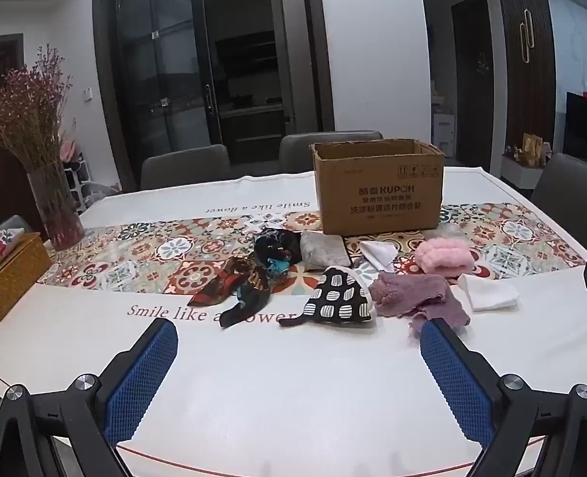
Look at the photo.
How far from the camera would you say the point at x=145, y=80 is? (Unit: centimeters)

Estimated at 164.0 centimeters.

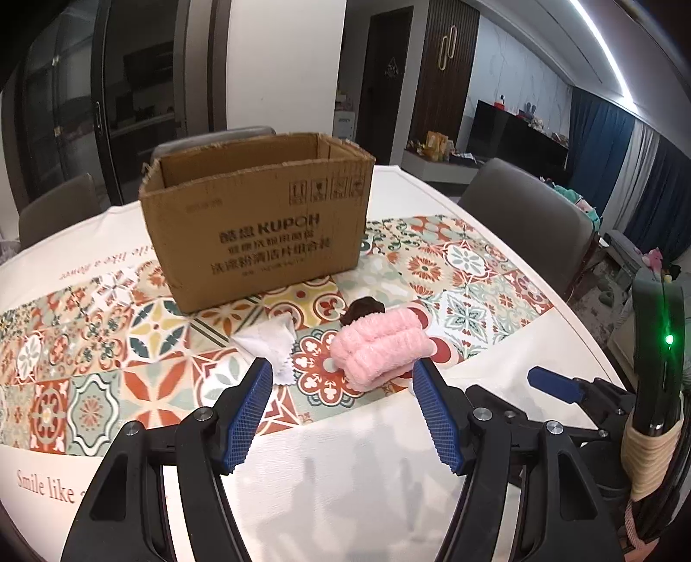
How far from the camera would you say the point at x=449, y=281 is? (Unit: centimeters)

Estimated at 35.6 centimeters.

